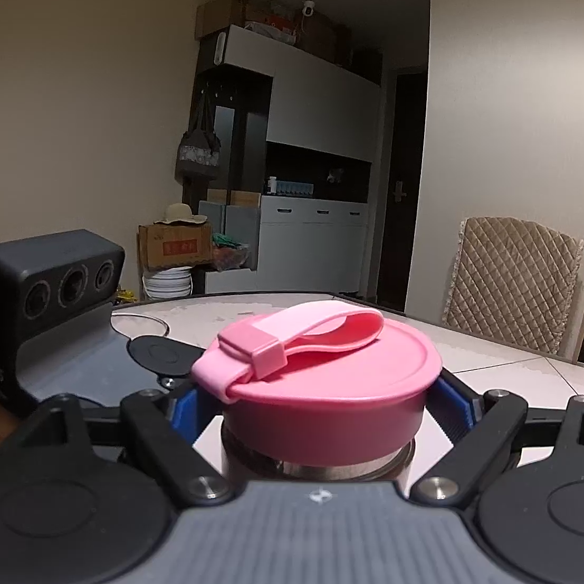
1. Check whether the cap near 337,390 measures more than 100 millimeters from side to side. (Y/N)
N
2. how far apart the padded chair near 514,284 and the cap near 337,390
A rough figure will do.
Just about 1181 millimeters.
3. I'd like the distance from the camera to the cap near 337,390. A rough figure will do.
I'd estimate 110 millimeters.
